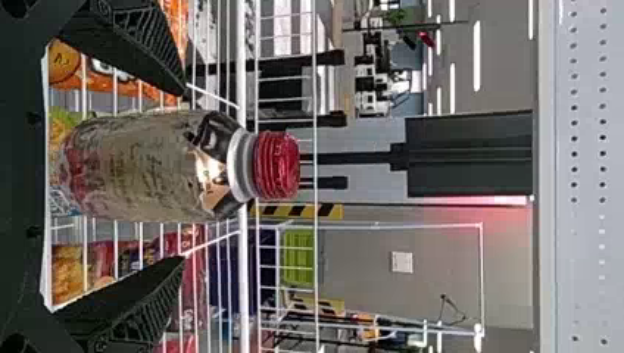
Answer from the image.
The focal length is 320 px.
Estimate how far from the lens point [515, 314] is.
=> ~1.79m.
Do you think point [306, 234] or point [574, 72] is closer to the camera?
=> Point [574, 72].
For this image, determine the depth of point [378, 127].
=> ~2.03m.
Depth reading at point [487, 187]?
=> ~1.21m.
Depth ordering question: point [78, 266] in front of point [411, 283] relative to the camera? True or false?
=> True.
Checking: how far is point [515, 314] from point [306, 234]?
=> ~1.27m.
how far apart point [411, 283] and point [378, 127]
=> ~0.98m.
